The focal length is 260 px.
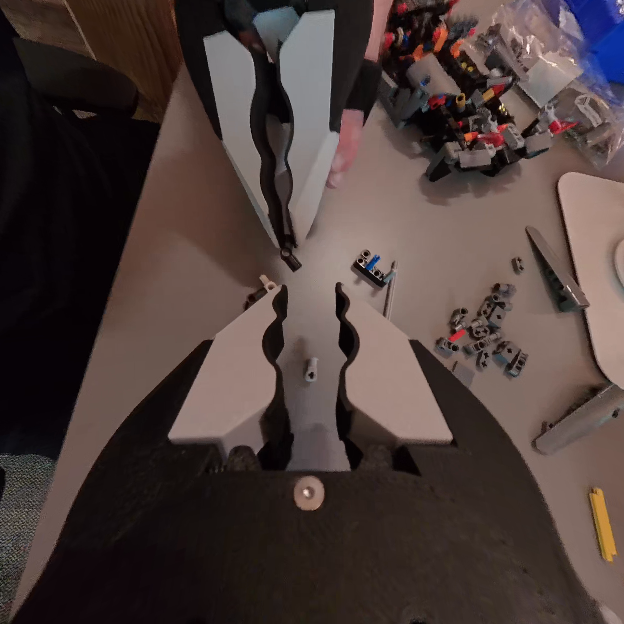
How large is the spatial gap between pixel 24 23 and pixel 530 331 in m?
2.052

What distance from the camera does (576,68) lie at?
0.963 feet

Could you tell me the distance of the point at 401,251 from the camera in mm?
224

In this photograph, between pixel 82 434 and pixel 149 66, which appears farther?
pixel 149 66

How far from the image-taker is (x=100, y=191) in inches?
9.98

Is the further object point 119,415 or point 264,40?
point 119,415

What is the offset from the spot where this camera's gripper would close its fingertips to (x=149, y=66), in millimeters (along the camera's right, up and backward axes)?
(-324, 475, -369)

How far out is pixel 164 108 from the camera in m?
0.600

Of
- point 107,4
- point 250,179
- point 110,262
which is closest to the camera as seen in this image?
point 250,179

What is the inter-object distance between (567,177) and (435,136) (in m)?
0.162

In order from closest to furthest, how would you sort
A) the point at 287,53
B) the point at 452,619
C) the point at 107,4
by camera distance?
the point at 452,619 < the point at 287,53 < the point at 107,4

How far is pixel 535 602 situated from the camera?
0.038 meters

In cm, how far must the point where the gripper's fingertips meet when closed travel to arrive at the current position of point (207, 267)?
8.8

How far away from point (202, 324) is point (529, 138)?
32.7 cm

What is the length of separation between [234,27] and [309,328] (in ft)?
0.546

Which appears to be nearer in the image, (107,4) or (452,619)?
(452,619)

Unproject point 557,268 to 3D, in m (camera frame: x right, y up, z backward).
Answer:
(0.223, 0.040, -0.238)

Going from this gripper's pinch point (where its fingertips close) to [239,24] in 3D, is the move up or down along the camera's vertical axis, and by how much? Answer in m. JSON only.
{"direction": "up", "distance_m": 0.121}

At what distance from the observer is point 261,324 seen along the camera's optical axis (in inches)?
3.94

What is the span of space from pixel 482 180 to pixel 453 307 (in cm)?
14.5

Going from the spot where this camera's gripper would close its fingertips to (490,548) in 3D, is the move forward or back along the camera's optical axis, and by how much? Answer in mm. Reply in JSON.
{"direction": "back", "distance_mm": 109}

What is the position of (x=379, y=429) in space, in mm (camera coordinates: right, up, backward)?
(17, -29, -65)

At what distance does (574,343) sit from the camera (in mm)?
229

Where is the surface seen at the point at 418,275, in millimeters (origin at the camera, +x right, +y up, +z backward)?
(90, 31, -221)

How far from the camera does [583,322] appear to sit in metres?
0.237

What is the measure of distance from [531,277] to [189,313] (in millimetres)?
295

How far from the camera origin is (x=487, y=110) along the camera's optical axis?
247 millimetres
